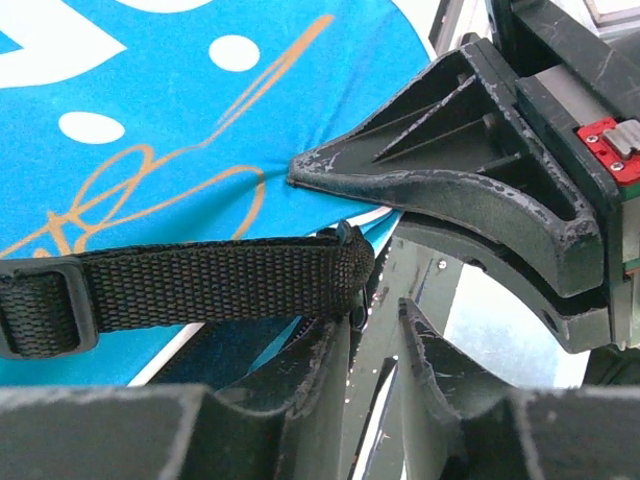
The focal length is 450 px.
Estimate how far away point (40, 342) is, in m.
0.11
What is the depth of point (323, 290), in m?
0.12
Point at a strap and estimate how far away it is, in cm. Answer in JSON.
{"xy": [31, 307], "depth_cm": 10.4}
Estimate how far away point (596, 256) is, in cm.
9.4
